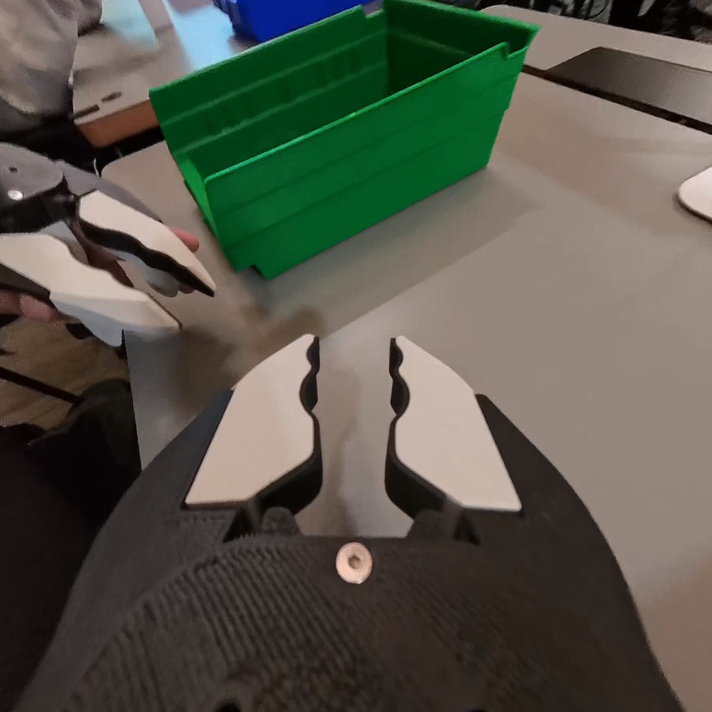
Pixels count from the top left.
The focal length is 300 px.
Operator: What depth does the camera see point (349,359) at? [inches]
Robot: The depth is 8.9 in.
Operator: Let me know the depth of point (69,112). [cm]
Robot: Around 58.7 cm.
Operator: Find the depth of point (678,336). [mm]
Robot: 198 mm, roughly.
